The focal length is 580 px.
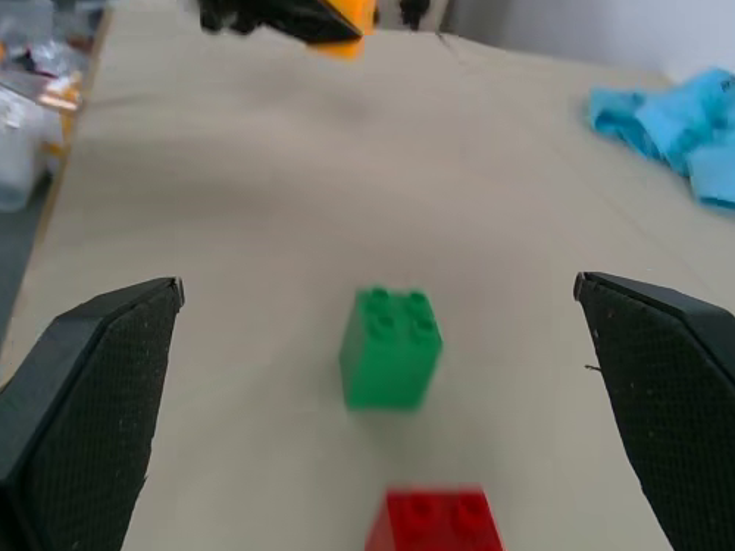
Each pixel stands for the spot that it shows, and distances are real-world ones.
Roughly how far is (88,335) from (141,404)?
0.016 m

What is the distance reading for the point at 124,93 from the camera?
0.423m

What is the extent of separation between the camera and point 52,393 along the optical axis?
0.203 ft

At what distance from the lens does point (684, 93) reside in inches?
22.31

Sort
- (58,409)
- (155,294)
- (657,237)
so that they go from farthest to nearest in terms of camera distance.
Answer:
(657,237) > (155,294) > (58,409)

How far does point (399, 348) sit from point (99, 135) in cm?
26.2

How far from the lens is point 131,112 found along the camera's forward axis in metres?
0.401

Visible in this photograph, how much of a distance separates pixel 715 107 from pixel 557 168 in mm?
205

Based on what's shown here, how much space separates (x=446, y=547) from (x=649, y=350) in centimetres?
10.3

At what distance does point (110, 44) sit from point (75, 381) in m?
0.519

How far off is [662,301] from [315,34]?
29.7 cm

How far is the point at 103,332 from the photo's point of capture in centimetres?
7.2

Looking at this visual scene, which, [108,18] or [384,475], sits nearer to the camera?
[384,475]

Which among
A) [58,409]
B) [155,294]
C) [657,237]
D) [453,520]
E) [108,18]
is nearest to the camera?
[58,409]

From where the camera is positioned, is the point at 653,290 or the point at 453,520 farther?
the point at 453,520

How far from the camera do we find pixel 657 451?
8.1 cm

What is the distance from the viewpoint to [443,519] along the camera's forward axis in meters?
0.168

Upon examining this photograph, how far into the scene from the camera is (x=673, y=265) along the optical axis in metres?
0.397

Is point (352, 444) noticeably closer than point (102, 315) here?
No

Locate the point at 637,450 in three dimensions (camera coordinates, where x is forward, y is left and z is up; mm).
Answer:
(87, -40, -26)

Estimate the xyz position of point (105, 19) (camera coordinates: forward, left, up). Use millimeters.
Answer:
(540, 254, 248)

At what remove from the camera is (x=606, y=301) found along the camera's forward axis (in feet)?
0.312

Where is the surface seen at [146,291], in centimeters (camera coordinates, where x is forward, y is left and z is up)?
(8.6, 3.3, -0.2)
